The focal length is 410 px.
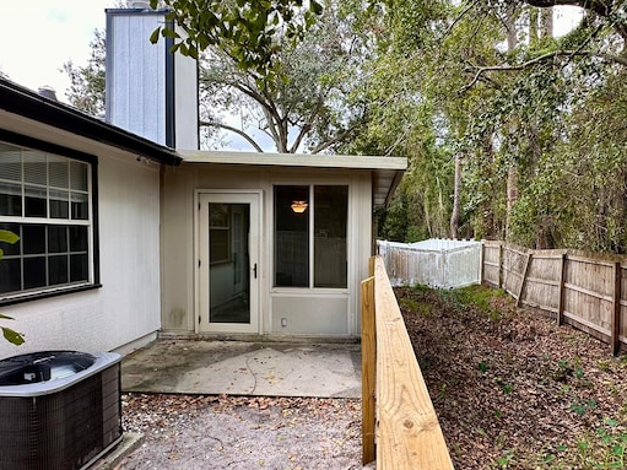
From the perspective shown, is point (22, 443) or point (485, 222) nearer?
point (22, 443)

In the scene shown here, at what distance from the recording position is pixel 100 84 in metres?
14.0

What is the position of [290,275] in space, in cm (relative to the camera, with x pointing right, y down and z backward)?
(-34, 59, -587)

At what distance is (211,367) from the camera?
15.3 ft

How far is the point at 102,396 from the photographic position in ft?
8.71

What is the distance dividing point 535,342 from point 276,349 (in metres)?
4.33

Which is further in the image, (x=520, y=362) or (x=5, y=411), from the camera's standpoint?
(x=520, y=362)

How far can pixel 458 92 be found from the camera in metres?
6.88

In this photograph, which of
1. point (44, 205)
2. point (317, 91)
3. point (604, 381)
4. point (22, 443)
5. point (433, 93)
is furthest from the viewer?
point (317, 91)

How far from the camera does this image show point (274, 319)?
5.83 meters

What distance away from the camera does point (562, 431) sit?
3.86m

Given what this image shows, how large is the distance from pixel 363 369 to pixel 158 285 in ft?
13.7

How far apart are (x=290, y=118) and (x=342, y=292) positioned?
1136 cm

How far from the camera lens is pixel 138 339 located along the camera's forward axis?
5327 millimetres

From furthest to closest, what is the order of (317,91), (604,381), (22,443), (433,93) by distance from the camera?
(317,91) > (433,93) > (604,381) > (22,443)

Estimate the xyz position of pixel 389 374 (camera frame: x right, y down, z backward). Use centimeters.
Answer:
(23, 42, -120)

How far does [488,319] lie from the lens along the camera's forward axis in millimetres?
8249

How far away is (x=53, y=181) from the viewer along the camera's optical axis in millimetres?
3916

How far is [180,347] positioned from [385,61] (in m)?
5.88

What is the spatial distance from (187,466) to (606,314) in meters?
6.16

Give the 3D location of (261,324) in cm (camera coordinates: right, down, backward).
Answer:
(-74, 129, -583)

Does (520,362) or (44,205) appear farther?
(520,362)

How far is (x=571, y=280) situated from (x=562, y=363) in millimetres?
2250
